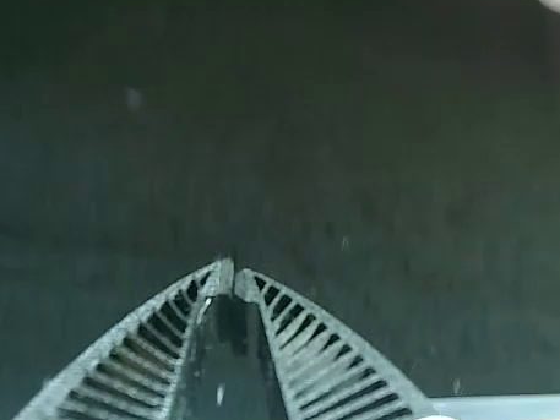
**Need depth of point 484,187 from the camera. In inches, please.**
around 12in

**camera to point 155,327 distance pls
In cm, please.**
around 11cm

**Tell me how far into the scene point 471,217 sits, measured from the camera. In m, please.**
around 0.31m

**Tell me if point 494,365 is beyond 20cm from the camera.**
yes

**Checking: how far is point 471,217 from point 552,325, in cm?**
around 7cm

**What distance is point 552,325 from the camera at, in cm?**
around 26cm

